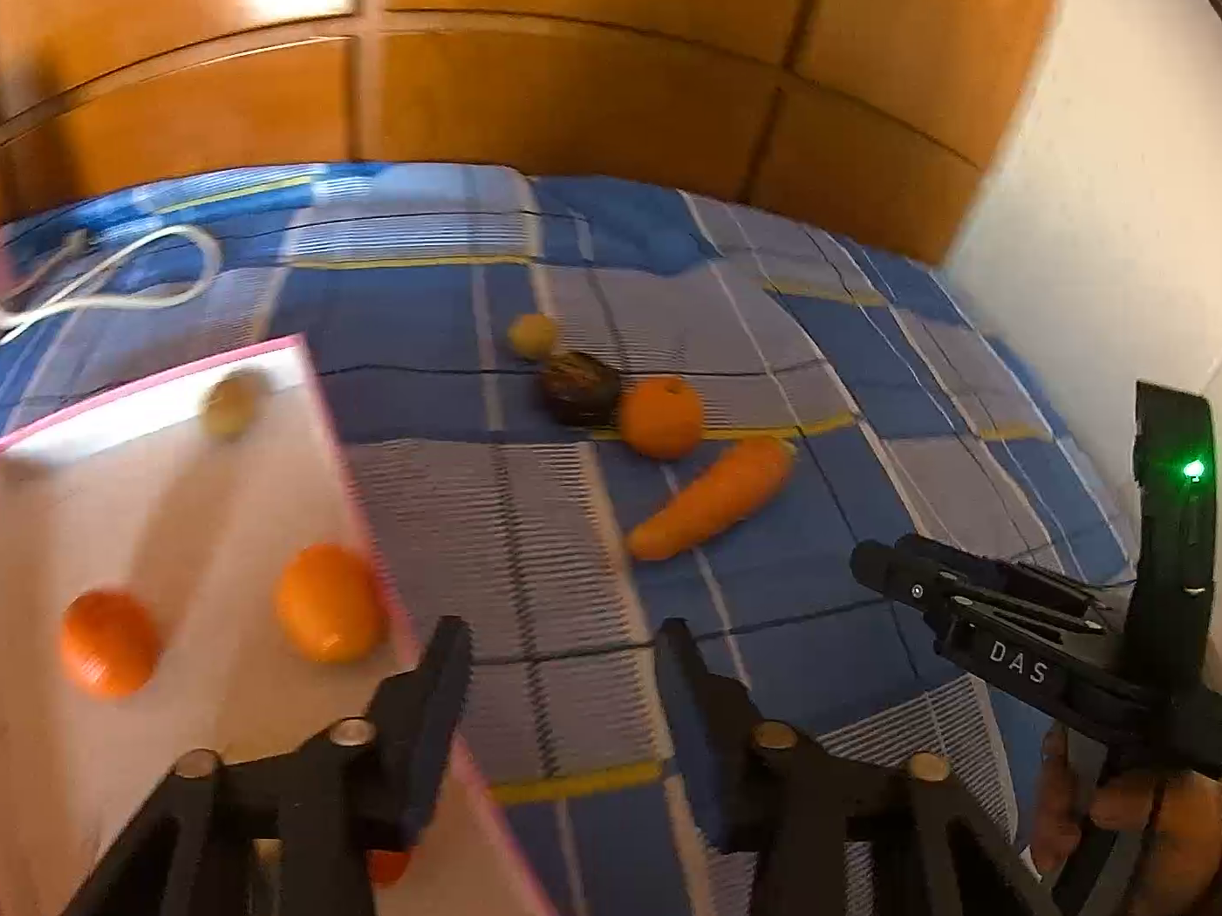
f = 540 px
Query: Which direction, left or right as seen in the image, should the carrot be nudged to get it closer to the orange at column 329, row 607?
Result: left
Query: If I tell someone standing where the camera is to look left of the orange at column 329, row 607 to find the carrot, is that correct advice?
Result: no
Query: At a constant speed, which of the carrot or the orange at column 329, row 607 would the camera reach sooner if heading straight for it?
Result: the orange
